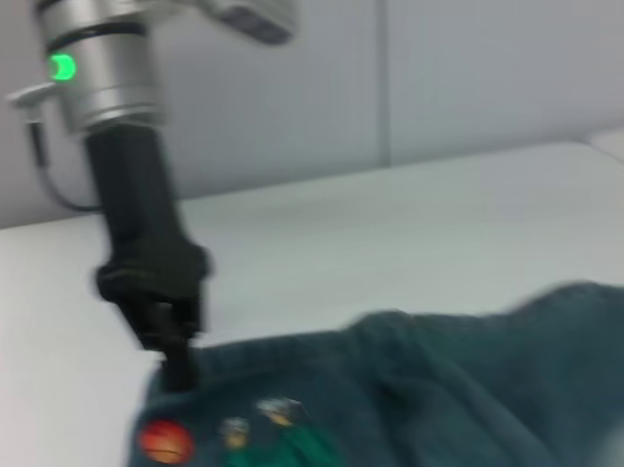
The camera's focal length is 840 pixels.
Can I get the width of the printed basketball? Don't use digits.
three centimetres
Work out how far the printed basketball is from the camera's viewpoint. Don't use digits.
forty-two centimetres
